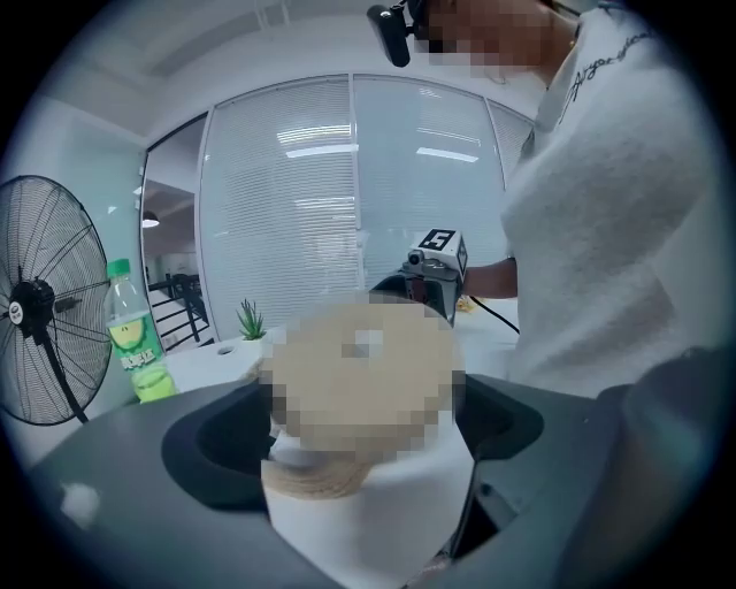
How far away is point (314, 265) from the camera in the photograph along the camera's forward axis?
1017 mm

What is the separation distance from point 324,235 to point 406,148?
768 mm

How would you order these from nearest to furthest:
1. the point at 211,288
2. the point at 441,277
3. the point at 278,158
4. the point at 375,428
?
the point at 375,428
the point at 441,277
the point at 278,158
the point at 211,288

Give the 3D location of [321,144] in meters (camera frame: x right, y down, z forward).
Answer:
(-0.296, -0.930, 0.864)

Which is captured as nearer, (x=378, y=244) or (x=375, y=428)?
(x=375, y=428)

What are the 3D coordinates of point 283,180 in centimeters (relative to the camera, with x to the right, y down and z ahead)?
(-52.8, -70.0, 89.5)

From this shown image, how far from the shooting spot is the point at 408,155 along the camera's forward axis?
91.6cm

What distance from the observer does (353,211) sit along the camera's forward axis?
96.8 cm

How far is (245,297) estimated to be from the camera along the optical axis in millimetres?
1023

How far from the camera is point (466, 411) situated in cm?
7.7

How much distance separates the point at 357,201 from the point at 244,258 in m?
0.801

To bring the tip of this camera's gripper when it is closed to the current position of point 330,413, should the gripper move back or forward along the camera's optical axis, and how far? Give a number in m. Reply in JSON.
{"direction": "back", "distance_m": 0.032}

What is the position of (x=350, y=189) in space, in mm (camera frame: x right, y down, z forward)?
(-112, -621, 939)

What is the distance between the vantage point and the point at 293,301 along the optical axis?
3.454 ft

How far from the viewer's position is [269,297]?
103.6cm

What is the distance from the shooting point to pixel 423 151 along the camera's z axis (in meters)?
0.914

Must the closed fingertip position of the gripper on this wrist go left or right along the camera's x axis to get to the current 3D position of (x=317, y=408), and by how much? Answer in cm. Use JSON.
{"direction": "left", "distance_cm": 3.5}

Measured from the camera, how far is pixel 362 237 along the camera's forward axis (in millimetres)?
1006

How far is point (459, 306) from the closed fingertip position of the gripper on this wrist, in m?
0.549

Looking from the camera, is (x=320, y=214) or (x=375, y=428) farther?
(x=320, y=214)

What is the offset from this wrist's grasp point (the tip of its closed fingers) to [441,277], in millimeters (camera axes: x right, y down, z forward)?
(104, -77, 148)

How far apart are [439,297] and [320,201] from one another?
0.970 m

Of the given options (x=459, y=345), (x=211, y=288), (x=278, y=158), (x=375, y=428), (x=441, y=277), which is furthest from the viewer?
(x=211, y=288)

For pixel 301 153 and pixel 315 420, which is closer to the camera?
pixel 315 420

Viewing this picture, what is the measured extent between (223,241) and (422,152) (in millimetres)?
1433

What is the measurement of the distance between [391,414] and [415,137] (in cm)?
138.6

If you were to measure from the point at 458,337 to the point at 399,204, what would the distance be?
876 mm
